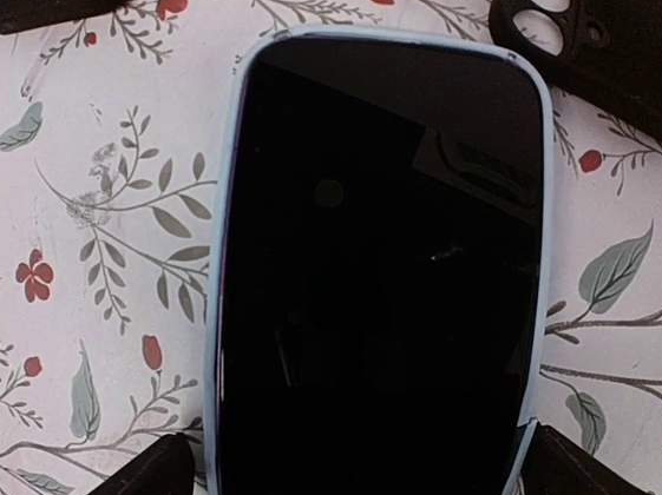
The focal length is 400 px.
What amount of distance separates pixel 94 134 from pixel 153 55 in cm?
2.9

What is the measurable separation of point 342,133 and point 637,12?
10.6 cm

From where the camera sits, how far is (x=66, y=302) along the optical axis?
0.330 ft

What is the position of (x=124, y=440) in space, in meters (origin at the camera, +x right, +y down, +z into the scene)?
(-0.061, 0.056, 0.099)

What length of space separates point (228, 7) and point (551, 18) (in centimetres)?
9.4

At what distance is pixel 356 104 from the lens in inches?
3.40

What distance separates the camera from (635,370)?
0.09m

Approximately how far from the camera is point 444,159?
8.5cm

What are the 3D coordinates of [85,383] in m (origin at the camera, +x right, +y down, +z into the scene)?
(-0.073, 0.040, 0.100)

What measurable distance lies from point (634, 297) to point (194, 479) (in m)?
0.13

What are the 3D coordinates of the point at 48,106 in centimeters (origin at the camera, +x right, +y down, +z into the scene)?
(-9.1, -4.5, 10.3)

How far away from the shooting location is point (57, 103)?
10.3 centimetres

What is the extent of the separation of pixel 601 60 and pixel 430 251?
7.8 centimetres

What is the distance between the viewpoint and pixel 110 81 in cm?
10.1

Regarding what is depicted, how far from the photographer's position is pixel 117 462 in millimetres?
99

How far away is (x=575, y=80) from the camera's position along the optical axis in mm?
86

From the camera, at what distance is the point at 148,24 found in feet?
0.33

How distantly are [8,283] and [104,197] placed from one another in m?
0.05
